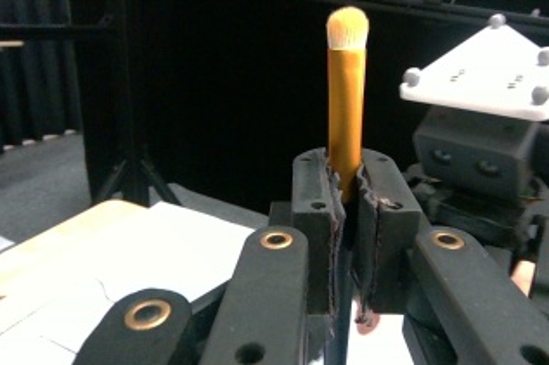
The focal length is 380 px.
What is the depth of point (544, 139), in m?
0.16
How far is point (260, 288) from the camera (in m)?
0.06
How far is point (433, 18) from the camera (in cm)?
98.6
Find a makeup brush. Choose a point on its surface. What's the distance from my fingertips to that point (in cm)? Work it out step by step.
Where the fingertips would meet: at (337, 194), depth ≈ 11.4 cm
Makeup brush: at (347, 92), depth ≈ 8.7 cm
Ahead = object depth − fingertip depth = 8.7 − 11.4 = -2.7 cm
Right of the fingertips ≈ 0.0 cm
Down from the fingertips ≈ -2.5 cm
Straight-line distance = √(ahead² + right² + down²) = √((-2.7)² + 0.0² + (-2.5)²) = 3.7 cm
